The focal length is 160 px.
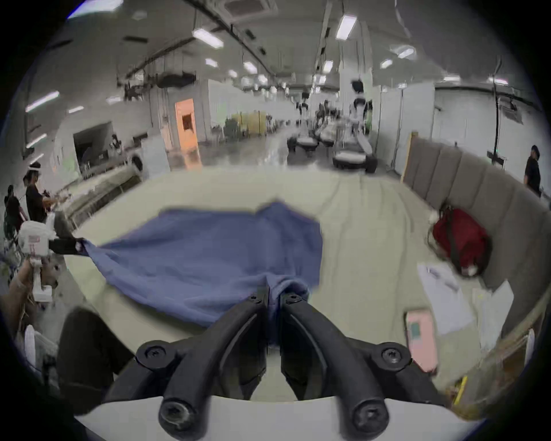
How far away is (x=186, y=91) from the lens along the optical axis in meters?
4.983

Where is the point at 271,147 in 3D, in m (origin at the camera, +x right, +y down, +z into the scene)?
(-0.129, -2.228, 4.629)

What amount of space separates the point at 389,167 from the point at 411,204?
9.188 feet

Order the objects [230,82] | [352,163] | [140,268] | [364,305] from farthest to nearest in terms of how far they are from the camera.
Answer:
[230,82] > [352,163] > [140,268] > [364,305]

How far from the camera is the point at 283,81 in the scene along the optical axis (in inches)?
219.88

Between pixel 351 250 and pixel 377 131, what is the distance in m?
4.211

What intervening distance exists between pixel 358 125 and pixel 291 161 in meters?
1.503

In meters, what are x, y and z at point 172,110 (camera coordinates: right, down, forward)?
(-4.808, -5.169, 5.468)

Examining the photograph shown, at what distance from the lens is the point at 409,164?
0.792 metres

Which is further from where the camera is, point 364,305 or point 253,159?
point 253,159

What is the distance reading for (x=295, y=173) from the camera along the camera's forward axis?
0.953 metres

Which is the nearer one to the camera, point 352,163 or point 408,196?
point 408,196

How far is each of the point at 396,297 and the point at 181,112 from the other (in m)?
8.709

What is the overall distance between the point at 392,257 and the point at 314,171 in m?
0.765

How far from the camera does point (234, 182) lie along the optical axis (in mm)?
854

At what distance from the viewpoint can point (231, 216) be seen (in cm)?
53.4

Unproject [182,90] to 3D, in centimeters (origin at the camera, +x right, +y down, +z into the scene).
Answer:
(-416.9, -582.8, 495.9)

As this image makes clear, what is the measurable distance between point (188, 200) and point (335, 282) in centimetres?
68.7

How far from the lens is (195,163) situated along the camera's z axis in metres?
3.582

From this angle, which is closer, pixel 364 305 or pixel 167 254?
pixel 364 305

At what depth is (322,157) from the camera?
11.043 feet

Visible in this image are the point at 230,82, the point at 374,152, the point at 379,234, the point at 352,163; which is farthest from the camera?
the point at 230,82

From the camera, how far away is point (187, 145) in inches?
253.31
